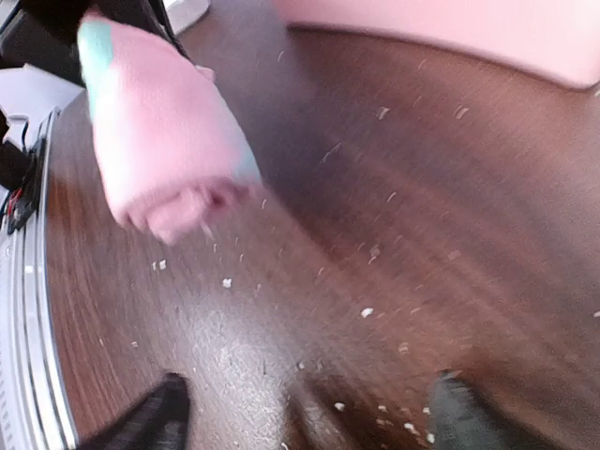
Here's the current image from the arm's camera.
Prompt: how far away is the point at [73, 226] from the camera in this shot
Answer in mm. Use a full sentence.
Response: In this image, the depth of the point at [73, 226] is roughly 237 millimeters.

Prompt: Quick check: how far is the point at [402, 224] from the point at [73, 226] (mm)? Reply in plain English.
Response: Straight-line distance, the point at [402, 224] to the point at [73, 226]: 273 millimeters.

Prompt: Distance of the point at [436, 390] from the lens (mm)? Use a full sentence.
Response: The distance from the camera to the point at [436, 390] is 88 millimeters.

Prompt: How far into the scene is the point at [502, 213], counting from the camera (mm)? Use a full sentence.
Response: The photo places the point at [502, 213] at a depth of 128 millimeters.

